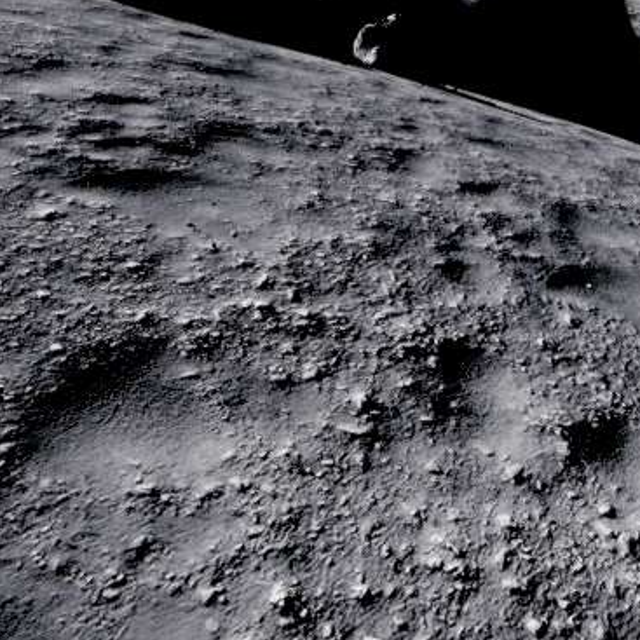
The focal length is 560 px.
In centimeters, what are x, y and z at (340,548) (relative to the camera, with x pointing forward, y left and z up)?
(241, -10, -103)

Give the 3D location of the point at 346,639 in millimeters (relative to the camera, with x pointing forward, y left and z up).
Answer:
(2080, -105, -1262)

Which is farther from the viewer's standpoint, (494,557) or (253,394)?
(253,394)

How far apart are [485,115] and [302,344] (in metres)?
8.39

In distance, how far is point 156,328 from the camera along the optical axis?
3.43 m

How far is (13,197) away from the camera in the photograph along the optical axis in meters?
4.32

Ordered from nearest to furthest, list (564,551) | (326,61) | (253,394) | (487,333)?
(564,551), (253,394), (487,333), (326,61)

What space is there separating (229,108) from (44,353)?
15.8 feet

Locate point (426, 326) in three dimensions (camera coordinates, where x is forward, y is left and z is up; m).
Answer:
(4.05, -0.79, -0.07)

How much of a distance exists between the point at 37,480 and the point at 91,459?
23 centimetres

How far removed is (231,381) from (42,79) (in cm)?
490

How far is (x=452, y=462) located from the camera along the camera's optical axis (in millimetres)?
2971

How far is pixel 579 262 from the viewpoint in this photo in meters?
5.63

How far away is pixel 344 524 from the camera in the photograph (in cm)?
252

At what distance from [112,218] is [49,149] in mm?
1252

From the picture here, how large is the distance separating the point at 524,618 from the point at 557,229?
16.2ft

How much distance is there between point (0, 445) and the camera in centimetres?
255

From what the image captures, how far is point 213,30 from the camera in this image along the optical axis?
11894 millimetres

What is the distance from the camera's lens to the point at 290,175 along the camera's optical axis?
19.1 ft

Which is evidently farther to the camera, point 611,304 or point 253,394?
point 611,304

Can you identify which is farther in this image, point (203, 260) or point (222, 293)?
point (203, 260)

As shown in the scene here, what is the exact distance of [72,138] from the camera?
5378 millimetres

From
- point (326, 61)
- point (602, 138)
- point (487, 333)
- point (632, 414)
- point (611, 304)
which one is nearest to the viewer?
point (632, 414)
